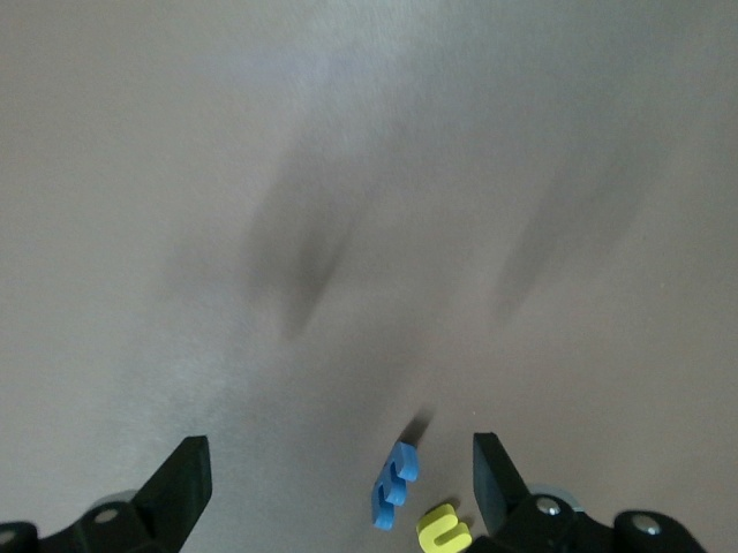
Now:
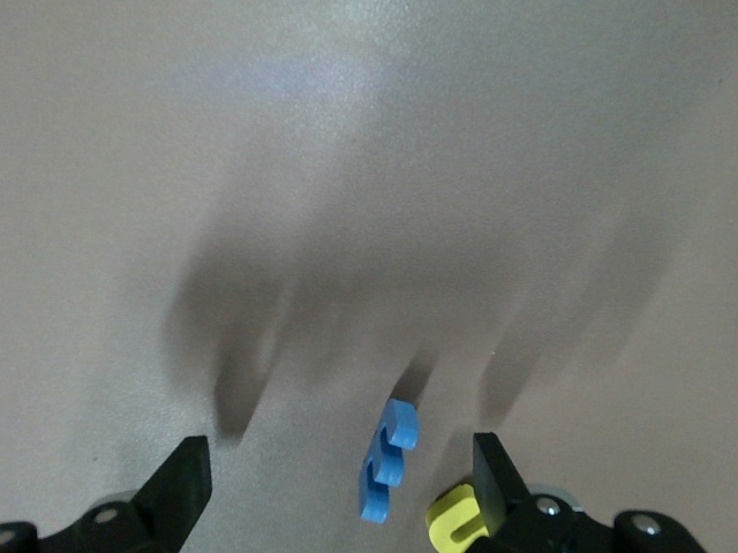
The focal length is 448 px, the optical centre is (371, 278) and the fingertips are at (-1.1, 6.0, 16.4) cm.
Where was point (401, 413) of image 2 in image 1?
[407, 453]
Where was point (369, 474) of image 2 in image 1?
[380, 495]
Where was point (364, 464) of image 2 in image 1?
[376, 486]
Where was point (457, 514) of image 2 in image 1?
[440, 525]
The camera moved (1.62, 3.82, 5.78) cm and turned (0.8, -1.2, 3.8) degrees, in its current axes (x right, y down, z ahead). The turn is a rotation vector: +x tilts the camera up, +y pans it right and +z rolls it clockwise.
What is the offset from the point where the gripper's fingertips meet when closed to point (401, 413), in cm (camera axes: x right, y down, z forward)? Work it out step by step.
In image 1: (407, 453)
Lens distortion: small
Corrected for the turn = (407, 453) rotated by (-0.8, 1.2, -3.8) degrees = (429, 458)
Disparity in y = 458 − 413 = 45 px
Pixels from centre = 458 − 278 = 180 px
Depth = (focal length × move down − pixels from centre × move ahead) ÷ disparity = (448 × 3.82 − 180 × 5.78) ÷ 45 = (1711.36 − 1040.4) ÷ 45 = 670.96 ÷ 45 = 14.9 cm
Right of the camera = (x − centre x) × depth ÷ focal length = (401 − 371) × 14.9 ÷ 448 = 1.0 cm
Down from the camera = (y − centre y) × depth ÷ focal length = (413 − 278) × 14.9 ÷ 448 = 4.5 cm
From the fingertips = (right, down, depth) − fingertips = (1.0, 4.5, 14.9) − (-1.1, 6.0, 16.4) = (2.1, -1.5, -1.5) cm
Would the fingertips close on that exact spot? maybe
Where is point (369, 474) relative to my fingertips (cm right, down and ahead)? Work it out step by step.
In image 1: (380, 495)
Lens distortion: small
Corrected for the turn = (380, 495) rotated by (-0.8, 1.2, -3.8) degrees = (404, 502)
Disparity in x = 404 − 369 = 35 px
Pixels from centre = 404 − 371 = 33 px
Depth = (focal length × move right − pixels from centre × move ahead) ÷ disparity = (448 × 1.62 − 33 × 5.78) ÷ 35 = (725.76 − 190.74) ÷ 35 = 535.02 ÷ 35 = 15.3 cm
Right of the camera = (x − centre x) × depth ÷ focal length = (369 − 371) × 15.3 ÷ 448 = -0.1 cm
Down from the camera = (y − centre y) × depth ÷ focal length = (474 − 278) × 15.3 ÷ 448 = 6.7 cm
From the fingertips = (right, down, depth) − fingertips = (-0.1, 6.7, 15.3) − (-1.1, 6.0, 16.4) = (1.0, 0.7, -1.1) cm
Would the fingertips close on that exact spot? yes
